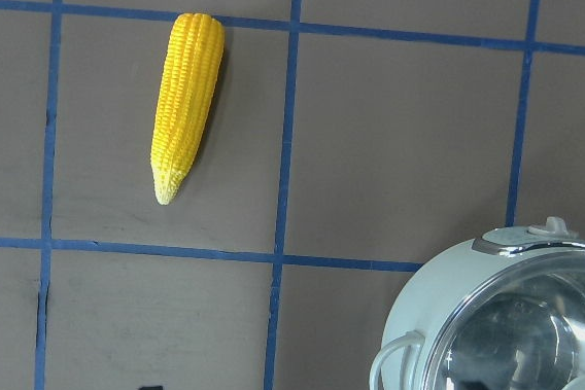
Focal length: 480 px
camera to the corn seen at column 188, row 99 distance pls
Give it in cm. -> 45 centimeters or so.
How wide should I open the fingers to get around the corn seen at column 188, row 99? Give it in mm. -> Best guess: 50 millimeters.
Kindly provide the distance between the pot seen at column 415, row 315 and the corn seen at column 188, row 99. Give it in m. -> Straight line: 0.28 meters.
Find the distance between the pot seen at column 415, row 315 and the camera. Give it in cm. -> 41 centimeters, roughly.
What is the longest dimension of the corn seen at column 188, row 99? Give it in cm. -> Roughly 18 centimeters.
